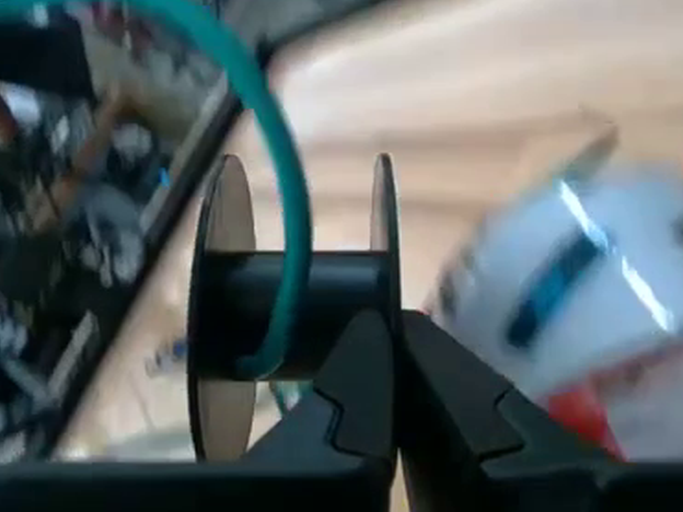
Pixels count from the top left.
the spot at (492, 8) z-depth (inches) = 15
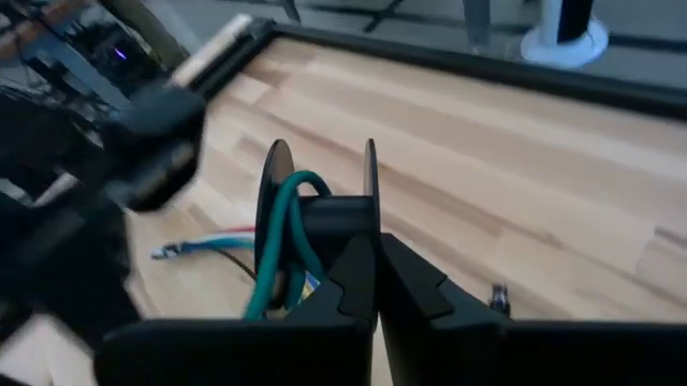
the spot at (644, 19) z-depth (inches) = 51
